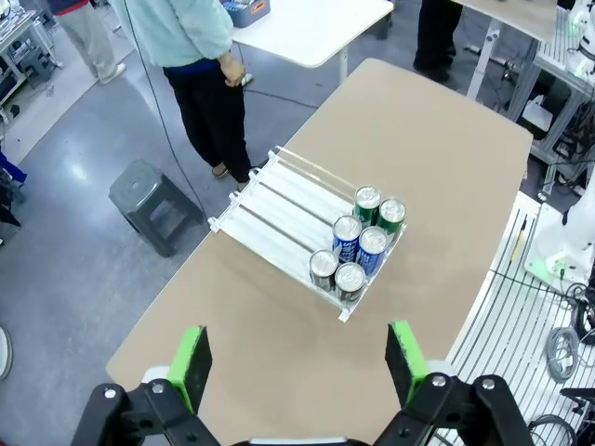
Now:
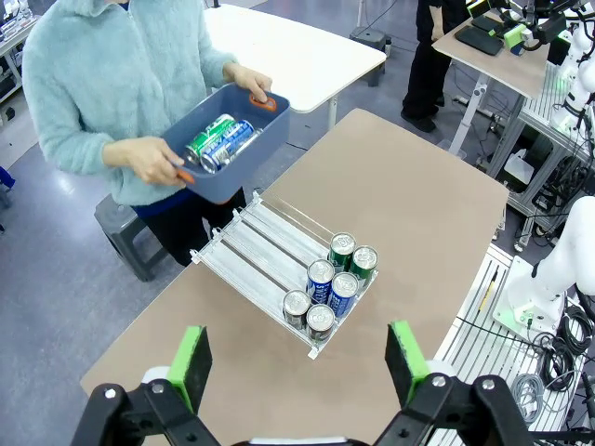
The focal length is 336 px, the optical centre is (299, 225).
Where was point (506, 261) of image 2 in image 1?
[534, 209]
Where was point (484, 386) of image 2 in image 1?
on the gripper
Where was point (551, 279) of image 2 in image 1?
[582, 226]
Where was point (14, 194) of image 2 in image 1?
[27, 188]
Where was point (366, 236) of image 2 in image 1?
[391, 188]
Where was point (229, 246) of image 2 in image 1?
[248, 211]
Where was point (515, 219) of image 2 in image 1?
[537, 167]
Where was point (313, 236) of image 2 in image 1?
[336, 192]
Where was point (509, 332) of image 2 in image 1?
[541, 283]
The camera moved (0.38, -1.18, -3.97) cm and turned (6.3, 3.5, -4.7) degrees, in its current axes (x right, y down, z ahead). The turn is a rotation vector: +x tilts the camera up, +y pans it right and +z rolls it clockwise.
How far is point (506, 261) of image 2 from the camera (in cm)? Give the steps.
Match in image 1: (534, 209)
Lens distortion: too large to triangulate
Depth by eye ≈ 95.1 cm
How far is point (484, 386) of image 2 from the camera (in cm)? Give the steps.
Match in image 1: it moves with the camera, so can't triangulate
Depth by eye ≈ 9.4 cm
